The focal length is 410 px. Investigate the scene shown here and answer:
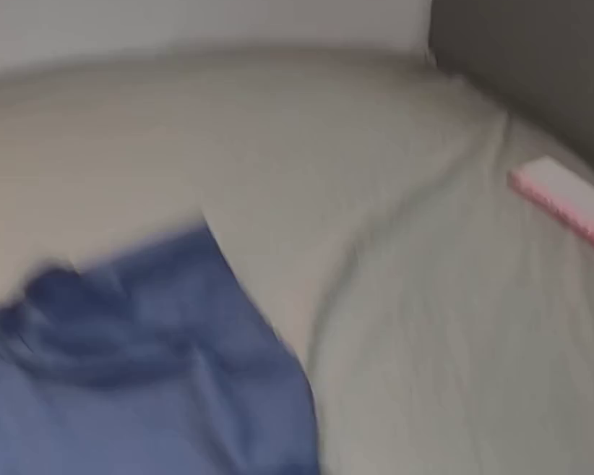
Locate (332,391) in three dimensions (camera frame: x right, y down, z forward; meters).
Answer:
(0.025, 0.103, 0.262)

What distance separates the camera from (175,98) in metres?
0.709

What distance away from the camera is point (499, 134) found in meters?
0.691

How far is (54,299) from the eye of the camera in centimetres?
25.5

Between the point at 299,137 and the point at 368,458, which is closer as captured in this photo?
the point at 368,458

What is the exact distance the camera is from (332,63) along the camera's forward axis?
3.141 ft

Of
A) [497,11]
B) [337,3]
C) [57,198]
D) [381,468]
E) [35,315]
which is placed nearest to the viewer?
[381,468]

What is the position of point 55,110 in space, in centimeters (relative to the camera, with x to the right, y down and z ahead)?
(-46.2, -27.2, 70.1)

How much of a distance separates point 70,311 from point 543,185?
0.610m

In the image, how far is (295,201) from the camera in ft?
1.457

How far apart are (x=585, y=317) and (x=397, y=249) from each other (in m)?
0.204

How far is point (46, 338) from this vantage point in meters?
0.244

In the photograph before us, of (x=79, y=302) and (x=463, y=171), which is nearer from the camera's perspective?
(x=79, y=302)

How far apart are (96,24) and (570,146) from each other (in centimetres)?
113.4

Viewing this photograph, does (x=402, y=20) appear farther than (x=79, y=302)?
Yes

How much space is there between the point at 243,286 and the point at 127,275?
96mm

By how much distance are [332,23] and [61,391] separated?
3.764 feet

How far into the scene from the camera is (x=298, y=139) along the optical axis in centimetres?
57.2

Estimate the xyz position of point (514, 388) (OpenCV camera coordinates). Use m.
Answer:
(0.169, 0.107, 0.270)

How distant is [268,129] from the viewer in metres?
0.596

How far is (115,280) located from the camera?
290 millimetres

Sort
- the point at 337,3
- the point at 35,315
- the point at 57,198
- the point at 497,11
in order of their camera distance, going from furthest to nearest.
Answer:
1. the point at 337,3
2. the point at 497,11
3. the point at 57,198
4. the point at 35,315

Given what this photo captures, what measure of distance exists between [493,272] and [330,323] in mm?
184
